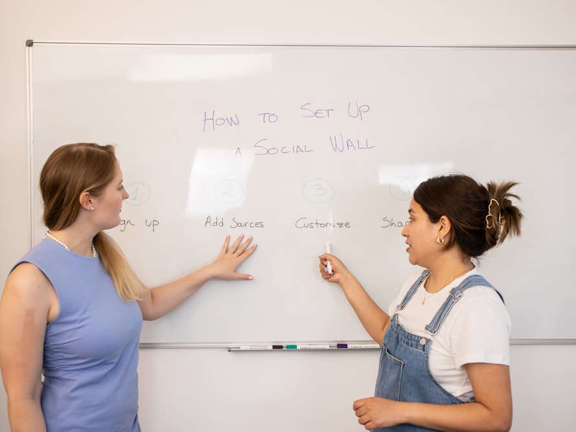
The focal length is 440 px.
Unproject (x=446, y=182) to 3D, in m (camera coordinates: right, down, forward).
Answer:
(0.43, -0.09, 1.21)

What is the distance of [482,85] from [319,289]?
3.34 ft

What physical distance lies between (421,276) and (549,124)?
0.90 m

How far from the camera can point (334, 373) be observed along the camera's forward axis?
1.74 meters

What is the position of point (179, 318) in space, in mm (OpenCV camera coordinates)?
(-419, 394, 1710)

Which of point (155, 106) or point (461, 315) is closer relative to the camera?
point (461, 315)

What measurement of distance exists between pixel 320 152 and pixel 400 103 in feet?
1.19

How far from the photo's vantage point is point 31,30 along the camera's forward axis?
5.57 feet

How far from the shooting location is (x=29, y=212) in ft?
5.59

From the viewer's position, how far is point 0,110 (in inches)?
67.1

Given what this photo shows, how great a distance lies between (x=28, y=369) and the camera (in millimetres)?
1060

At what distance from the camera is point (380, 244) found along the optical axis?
5.65 feet

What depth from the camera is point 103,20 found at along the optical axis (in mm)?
1705

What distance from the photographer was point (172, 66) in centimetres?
170

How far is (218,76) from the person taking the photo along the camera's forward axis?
1.71m

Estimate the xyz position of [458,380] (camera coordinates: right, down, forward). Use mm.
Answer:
(430, 415, 1120)

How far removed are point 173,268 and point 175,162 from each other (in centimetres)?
40

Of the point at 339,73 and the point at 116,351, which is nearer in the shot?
the point at 116,351

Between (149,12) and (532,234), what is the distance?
1718 mm

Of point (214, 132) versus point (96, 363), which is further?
point (214, 132)

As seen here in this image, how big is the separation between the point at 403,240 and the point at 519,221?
1.90ft
